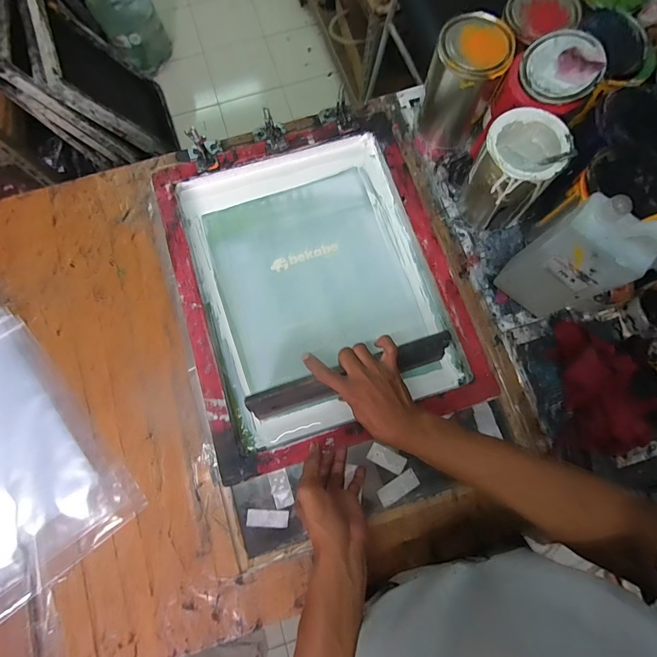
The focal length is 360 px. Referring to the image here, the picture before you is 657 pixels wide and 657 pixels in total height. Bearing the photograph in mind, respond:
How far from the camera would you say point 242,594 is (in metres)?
0.482

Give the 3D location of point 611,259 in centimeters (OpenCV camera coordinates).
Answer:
(31.2, -7.5, 39.2)

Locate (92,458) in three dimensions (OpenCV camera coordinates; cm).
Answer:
(-34.5, 19.0, 52.0)

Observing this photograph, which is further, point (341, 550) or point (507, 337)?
point (507, 337)

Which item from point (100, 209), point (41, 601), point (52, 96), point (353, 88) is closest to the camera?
point (41, 601)

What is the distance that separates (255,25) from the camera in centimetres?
155.8

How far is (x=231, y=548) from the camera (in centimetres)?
49.7

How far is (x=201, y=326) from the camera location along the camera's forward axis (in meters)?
0.531

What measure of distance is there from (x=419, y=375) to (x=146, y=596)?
0.490 m

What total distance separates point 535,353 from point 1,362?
0.815m

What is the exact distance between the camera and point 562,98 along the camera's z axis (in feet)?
1.570

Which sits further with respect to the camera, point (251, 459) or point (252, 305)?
point (252, 305)

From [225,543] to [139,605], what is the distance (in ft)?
0.439

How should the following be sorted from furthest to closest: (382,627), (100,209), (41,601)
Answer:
(100,209), (41,601), (382,627)

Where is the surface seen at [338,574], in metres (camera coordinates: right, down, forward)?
(0.011, 0.251, 0.364)

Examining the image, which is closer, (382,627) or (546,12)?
(382,627)

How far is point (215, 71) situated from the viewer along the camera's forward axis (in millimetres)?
1551

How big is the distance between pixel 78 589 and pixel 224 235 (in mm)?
548

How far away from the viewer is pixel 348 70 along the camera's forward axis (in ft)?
4.549

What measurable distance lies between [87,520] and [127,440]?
11.4cm

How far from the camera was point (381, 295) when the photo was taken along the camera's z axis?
57.4cm

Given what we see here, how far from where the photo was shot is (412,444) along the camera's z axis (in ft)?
1.386

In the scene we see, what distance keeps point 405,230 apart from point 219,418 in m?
0.415
